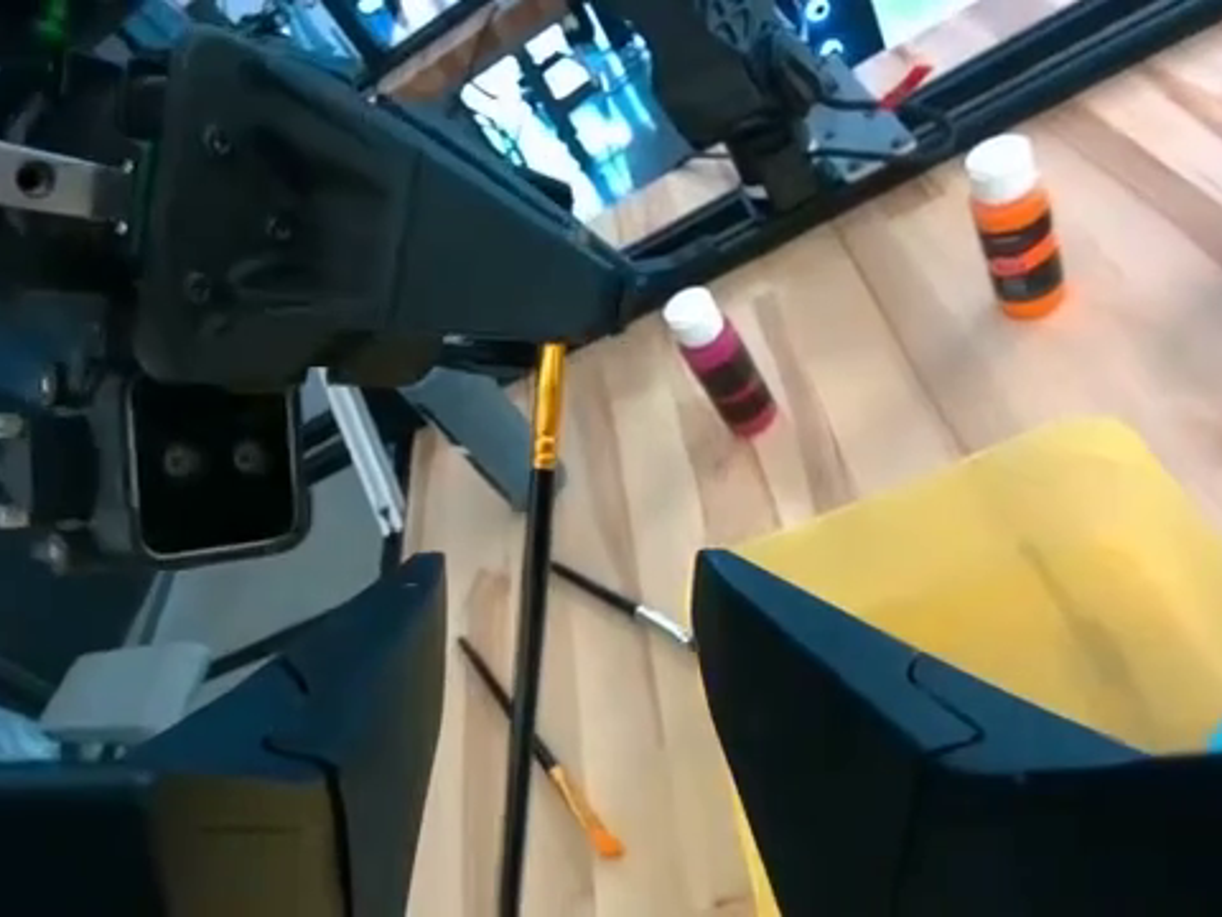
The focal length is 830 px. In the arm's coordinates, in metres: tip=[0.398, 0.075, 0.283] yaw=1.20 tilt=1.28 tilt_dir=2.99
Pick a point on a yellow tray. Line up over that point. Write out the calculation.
Yellow tray: at (1042, 564)
Where the gripper would land: below the picture
Offset right in the picture ≈ 0.069 m
Offset up in the picture ≈ 0.172 m
Picture right, in the arm's axes = (cos(yaw), sin(yaw)) = (cos(1.20), sin(1.20)) = (0.362, 0.932)
Picture up, in the arm's axes = (-sin(yaw), cos(yaw)) = (-0.932, 0.362)
Move = offset right * picture right + offset up * picture up = 0.069 * (0.362, 0.932) + 0.172 * (-0.932, 0.362) = (-0.135, 0.127) m
Goal = tip + move = (0.398, 0.075) + (-0.135, 0.127) = (0.263, 0.202) m
Distance to move = sqrt((-0.135)^2 + 0.127^2) = 0.185 m
Lined up before moving (within 0.02 m)? 0.185 >= 0.02, so no
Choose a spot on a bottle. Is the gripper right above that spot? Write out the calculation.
Bottle: at (703, 332)
Where the gripper would land: below the picture
Offset right in the picture ≈ -0.021 m
Offset up in the picture ≈ 0.316 m
Picture right, in the arm's axes = (cos(yaw), sin(yaw)) = (cos(1.20), sin(1.20)) = (0.362, 0.932)
Picture up, in the arm's axes = (-sin(yaw), cos(yaw)) = (-0.932, 0.362)
Move = offset right * picture right + offset up * picture up = -0.021 * (0.362, 0.932) + 0.316 * (-0.932, 0.362) = (-0.302, 0.095) m
Goal = tip + move = (0.398, 0.075) + (-0.302, 0.095) = (0.096, 0.170) m
Distance to move = sqrt((-0.302)^2 + 0.095^2) = 0.317 m
Lined up (within 0.02 m)? 0.317 >= 0.02, so no
